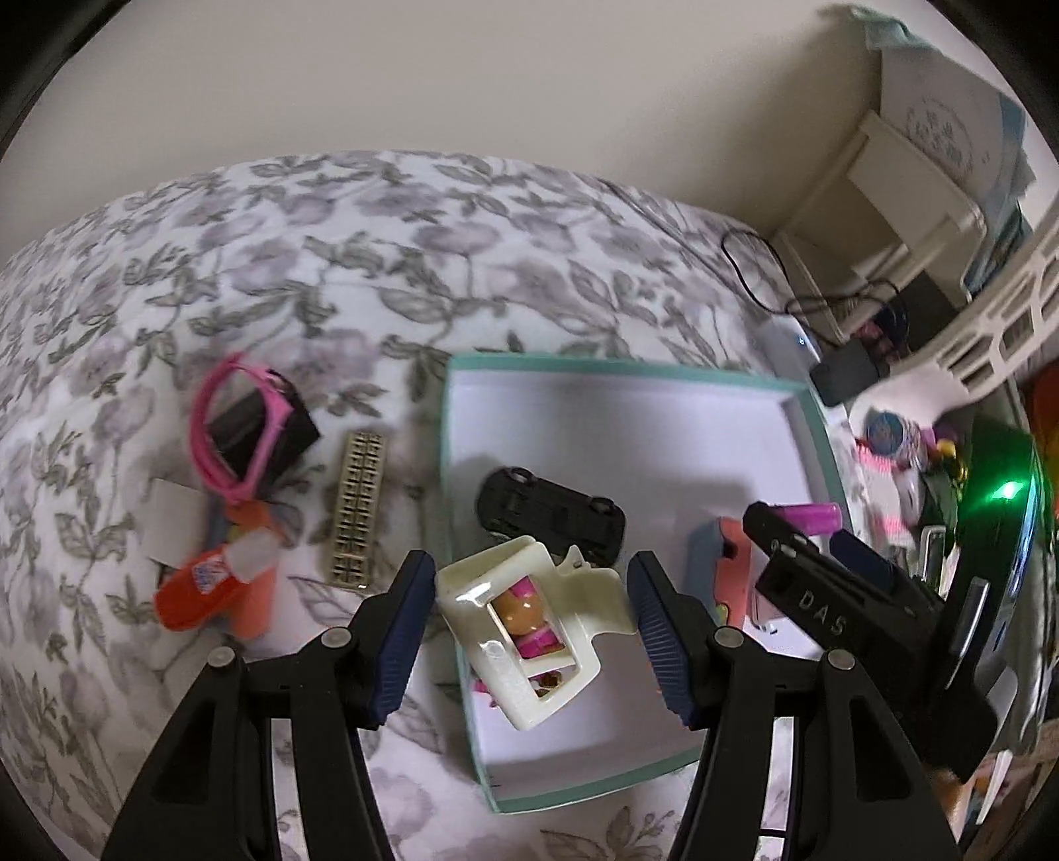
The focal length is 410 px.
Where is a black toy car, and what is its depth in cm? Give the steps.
Location: (550, 513)
Edges: (477, 495), (623, 535)
Apparent size = sqrt((623 - 477)^2 + (535 - 495)^2) = 151 px
Physical size: about 7.5 cm
Distance from the camera = focal length * physical size / apparent size = 410 * 7.5 / 151 = 20.4 cm
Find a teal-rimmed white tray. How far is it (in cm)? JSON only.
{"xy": [596, 367], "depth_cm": 24.0}
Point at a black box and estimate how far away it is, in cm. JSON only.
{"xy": [244, 423], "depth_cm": 15.9}
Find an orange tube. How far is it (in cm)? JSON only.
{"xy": [212, 582], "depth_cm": 13.1}
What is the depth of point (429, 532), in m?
0.205
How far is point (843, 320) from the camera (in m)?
0.387
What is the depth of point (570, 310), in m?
0.280
